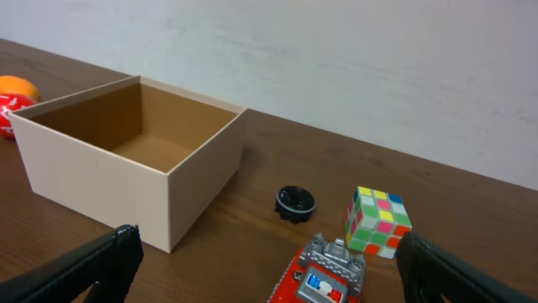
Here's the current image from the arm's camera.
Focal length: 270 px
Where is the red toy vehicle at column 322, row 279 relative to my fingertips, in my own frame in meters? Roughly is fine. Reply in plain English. Should be 0.04 m to the right, 0.11 m down and 0.08 m forward.
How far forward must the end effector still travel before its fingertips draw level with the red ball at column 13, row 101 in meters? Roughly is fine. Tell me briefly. 0.29 m.
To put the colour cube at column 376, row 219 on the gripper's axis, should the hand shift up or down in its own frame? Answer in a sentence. In gripper coordinates, pointing straight at the colour cube at column 376, row 219 requires the gripper to move down.
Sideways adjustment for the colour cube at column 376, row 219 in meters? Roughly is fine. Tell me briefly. Something like 0.12 m to the right.
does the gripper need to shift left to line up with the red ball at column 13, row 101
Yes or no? Yes
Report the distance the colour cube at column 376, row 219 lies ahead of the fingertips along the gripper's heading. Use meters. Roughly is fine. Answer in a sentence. The colour cube at column 376, row 219 is 0.17 m ahead.
